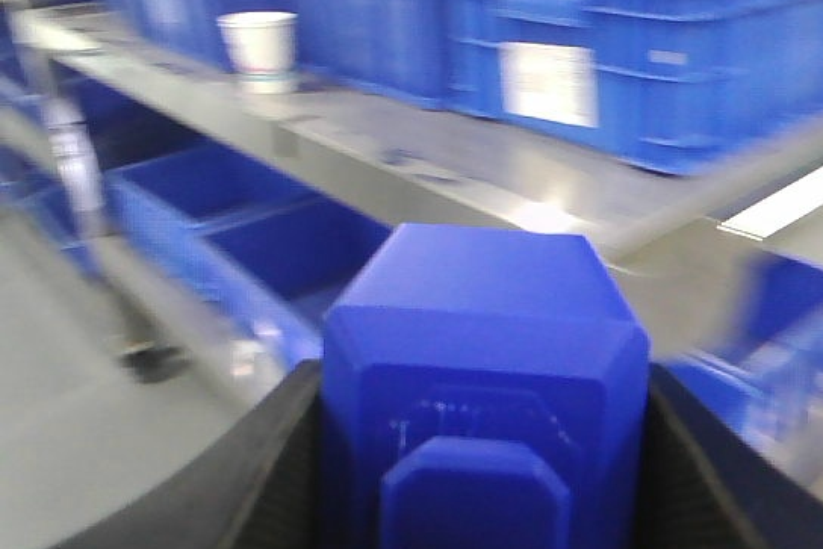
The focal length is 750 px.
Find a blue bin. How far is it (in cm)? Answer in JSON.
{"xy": [486, 378], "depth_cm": 9.4}
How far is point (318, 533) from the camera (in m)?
0.101
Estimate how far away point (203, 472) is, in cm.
8.4
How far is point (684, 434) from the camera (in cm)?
9.3
